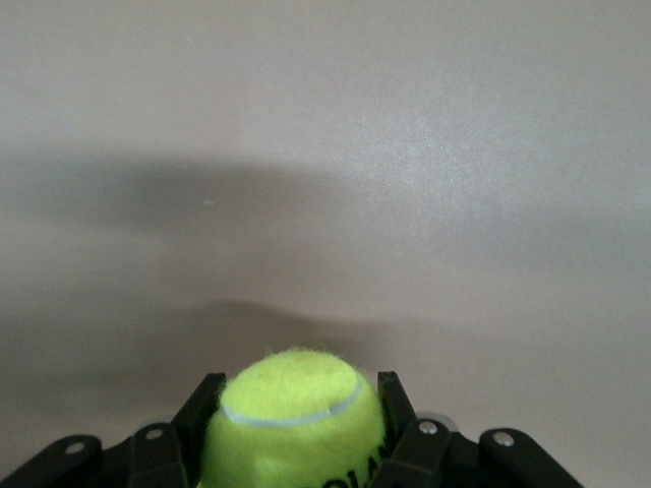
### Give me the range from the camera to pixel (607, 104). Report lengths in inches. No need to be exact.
About 8 inches

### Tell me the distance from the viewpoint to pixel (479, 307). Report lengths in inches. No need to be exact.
About 8 inches

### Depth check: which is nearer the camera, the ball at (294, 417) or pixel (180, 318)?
The ball at (294, 417)

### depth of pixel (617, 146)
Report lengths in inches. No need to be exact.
About 8 inches

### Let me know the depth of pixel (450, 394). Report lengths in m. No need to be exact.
About 0.21 metres

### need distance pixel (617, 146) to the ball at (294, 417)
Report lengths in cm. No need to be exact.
About 20 centimetres

